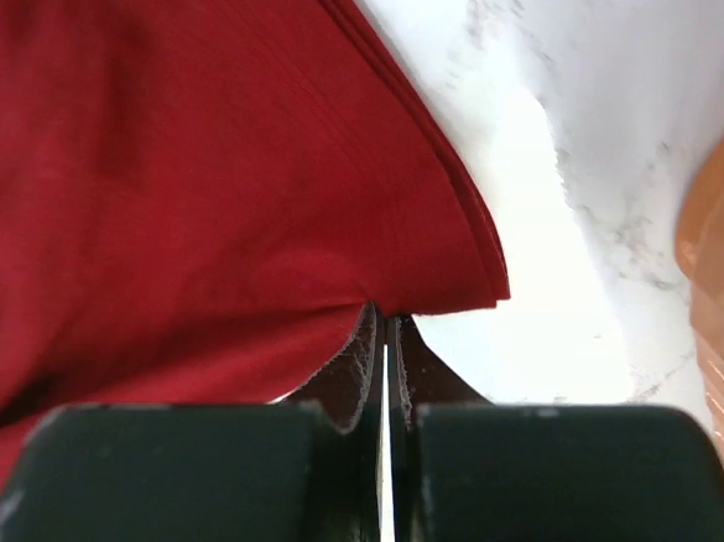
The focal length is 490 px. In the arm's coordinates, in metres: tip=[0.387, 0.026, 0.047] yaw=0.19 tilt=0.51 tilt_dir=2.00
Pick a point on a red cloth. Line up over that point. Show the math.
Red cloth: pixel (229, 173)
Spot straight below the gripper: (397, 283)
Error right in the image ≈ -0.060 m
Error up in the image ≈ 0.037 m
Image right, in the arm's axes = (cos(yaw), sin(yaw)) = (cos(0.19), sin(0.19)) = (0.982, 0.189)
Image up, in the arm's axes = (-sin(yaw), cos(yaw)) = (-0.189, 0.982)
Move = error right × image right + error up × image up = -0.060 × (0.982, 0.189) + 0.037 × (-0.189, 0.982) = (-0.066, 0.025) m
Target = tip + move = (0.387, 0.026) + (-0.066, 0.025) = (0.321, 0.051) m
Length of the move = √((-0.066)² + 0.025²) = 0.071 m
Lined up before moving (within 0.02 m)? 0.071 ≥ 0.02, so no
